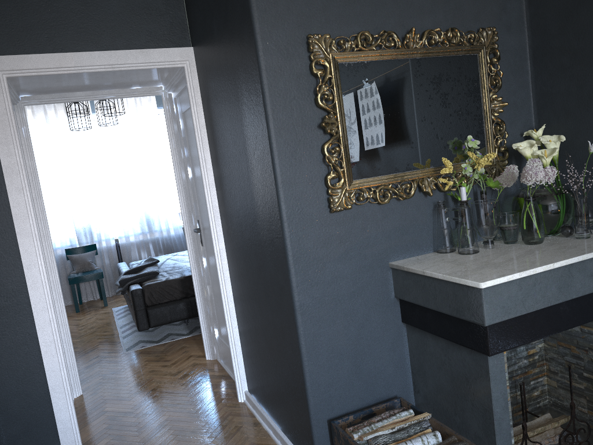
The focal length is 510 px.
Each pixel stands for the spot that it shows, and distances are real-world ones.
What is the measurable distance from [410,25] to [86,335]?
15.4ft

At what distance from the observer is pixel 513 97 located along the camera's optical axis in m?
2.67

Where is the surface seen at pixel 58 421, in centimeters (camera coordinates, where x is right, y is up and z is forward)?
(-137, -110, 295)

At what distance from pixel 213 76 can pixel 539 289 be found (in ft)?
6.37

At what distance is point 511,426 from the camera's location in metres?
2.08

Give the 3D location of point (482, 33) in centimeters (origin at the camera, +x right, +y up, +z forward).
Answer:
(92, 97, 254)

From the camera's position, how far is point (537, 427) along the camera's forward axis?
240 cm

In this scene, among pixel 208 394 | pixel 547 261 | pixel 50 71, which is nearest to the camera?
pixel 547 261

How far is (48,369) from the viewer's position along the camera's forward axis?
291cm

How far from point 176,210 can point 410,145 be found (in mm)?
5715

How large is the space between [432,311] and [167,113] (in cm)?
269

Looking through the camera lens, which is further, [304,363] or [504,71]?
[504,71]

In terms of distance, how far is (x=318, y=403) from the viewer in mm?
2346

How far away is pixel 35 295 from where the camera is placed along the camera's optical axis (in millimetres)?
2860

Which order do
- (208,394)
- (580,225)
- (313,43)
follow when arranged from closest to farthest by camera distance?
(313,43) < (580,225) < (208,394)

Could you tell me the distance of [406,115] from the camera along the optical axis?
240 cm

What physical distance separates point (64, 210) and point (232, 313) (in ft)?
15.5

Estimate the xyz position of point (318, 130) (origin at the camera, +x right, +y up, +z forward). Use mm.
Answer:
(98, 443, 2260)

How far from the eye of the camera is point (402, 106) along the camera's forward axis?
2.39 meters

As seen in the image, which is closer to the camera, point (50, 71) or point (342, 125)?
point (342, 125)

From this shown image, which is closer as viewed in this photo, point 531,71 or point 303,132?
point 303,132

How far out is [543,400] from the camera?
2.84 metres

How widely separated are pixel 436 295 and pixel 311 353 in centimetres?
61
